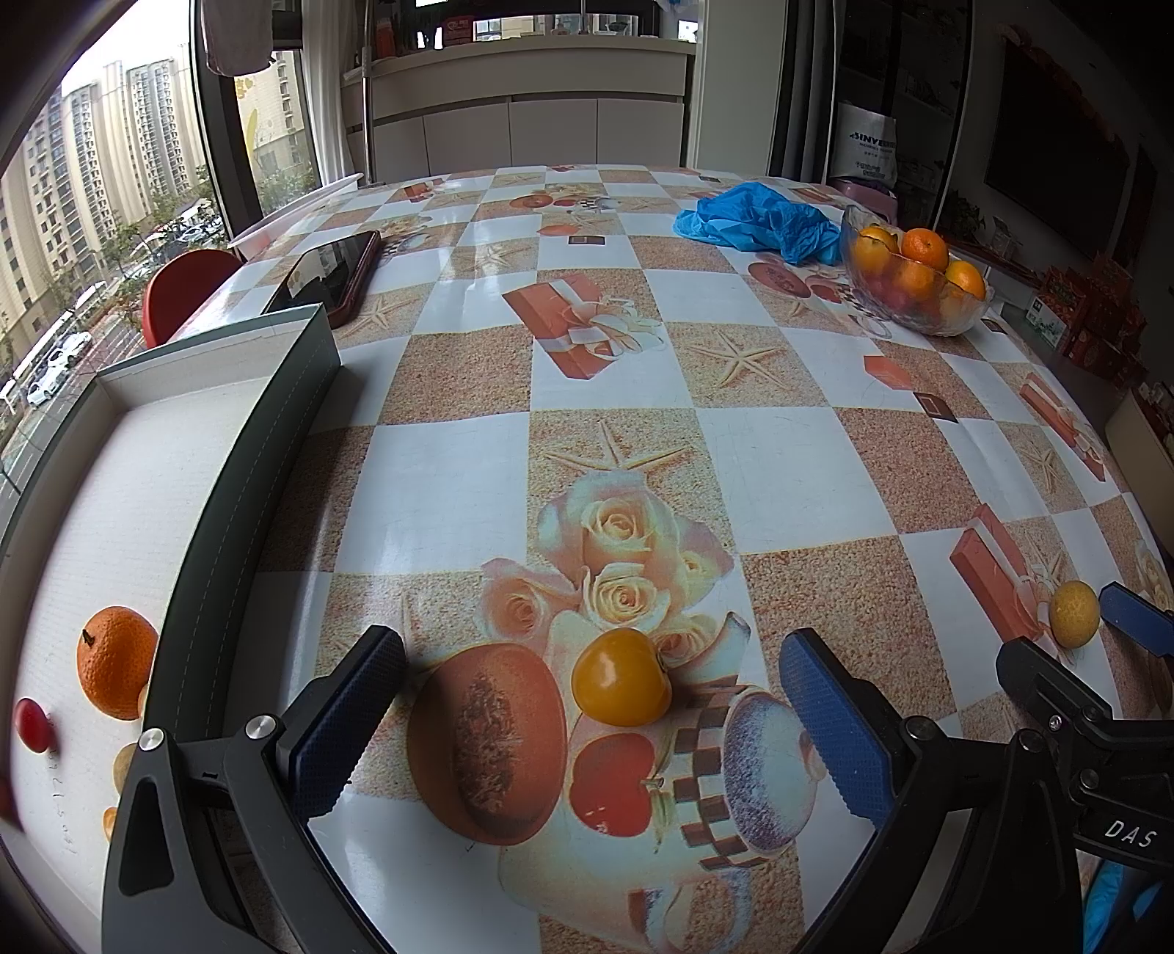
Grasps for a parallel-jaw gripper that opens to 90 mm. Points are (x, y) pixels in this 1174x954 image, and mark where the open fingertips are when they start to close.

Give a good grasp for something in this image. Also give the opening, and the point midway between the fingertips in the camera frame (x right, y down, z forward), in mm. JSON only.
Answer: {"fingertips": [[528, 670], [704, 704]], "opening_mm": 44, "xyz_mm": [6, 45, 103]}

